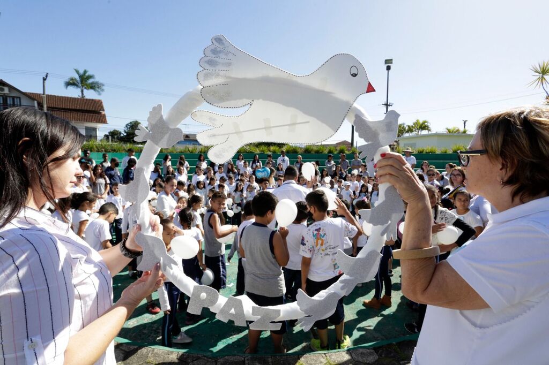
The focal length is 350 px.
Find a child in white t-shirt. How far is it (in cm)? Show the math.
Position in the image: (326, 260)
Edges: (321, 190), (327, 348)
Apparent size = √((327 - 321)² + (348 - 190)²) = 158 px
Actual size ≈ 130.0 cm
Distance = focal length · actual size / apparent size = 350 · 130.0 / 158 = 288.0 cm
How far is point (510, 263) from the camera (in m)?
1.051
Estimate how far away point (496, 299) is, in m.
1.063
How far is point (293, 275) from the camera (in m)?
3.568
